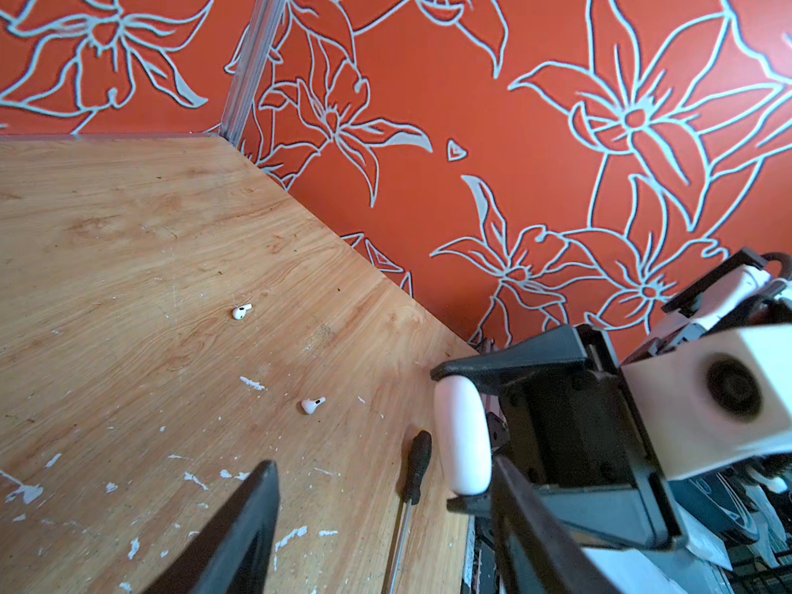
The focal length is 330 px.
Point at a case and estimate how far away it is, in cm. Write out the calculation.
Pixel: (462, 437)
Edges: (437, 439), (488, 431)
Apparent span = sqrt((488 - 437)**2 + (439 - 431)**2) = 52 px
Real span ~ 2.2 cm
Distance from the camera = focal length * real span / apparent span = 330 * 2.2 / 52 = 14.0 cm
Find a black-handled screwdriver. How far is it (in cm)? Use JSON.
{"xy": [415, 468], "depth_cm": 38.8}
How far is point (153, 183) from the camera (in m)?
0.495
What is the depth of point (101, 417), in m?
0.274
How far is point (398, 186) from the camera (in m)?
0.695
